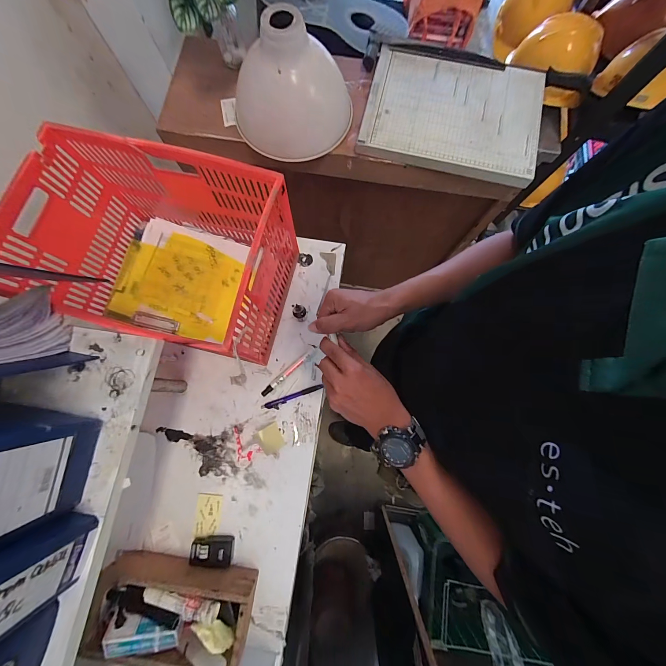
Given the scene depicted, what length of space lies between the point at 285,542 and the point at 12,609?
38.2 centimetres

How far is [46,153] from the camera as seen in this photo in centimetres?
43.6

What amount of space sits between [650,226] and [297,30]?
2.149 ft

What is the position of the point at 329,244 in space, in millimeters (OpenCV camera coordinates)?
(-9, -210, 667)

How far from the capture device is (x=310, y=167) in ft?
2.278

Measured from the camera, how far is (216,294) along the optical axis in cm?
60.9

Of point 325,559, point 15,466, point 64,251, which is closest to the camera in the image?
point 15,466

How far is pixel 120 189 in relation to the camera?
0.555m

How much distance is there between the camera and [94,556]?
0.329m

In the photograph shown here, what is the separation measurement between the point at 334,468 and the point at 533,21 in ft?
5.925

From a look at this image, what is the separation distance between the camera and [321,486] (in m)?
1.166

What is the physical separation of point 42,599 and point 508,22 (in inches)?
61.83

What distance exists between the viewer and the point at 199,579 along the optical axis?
0.479m

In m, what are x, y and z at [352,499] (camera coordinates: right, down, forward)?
(0.091, 0.794, 1.339)

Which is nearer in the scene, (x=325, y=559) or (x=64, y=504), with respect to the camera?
(x=64, y=504)

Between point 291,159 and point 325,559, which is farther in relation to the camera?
point 325,559

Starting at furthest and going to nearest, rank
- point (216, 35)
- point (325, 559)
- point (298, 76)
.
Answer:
point (325, 559), point (216, 35), point (298, 76)

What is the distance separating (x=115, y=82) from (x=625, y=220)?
52.20 inches

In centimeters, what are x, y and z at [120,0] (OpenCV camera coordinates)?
(-60.5, -94.8, 80.0)

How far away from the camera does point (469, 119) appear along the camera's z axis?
25.33 inches

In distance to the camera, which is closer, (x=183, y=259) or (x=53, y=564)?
(x=53, y=564)

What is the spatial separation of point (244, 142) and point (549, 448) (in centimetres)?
80.7

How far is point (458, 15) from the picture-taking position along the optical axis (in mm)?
849
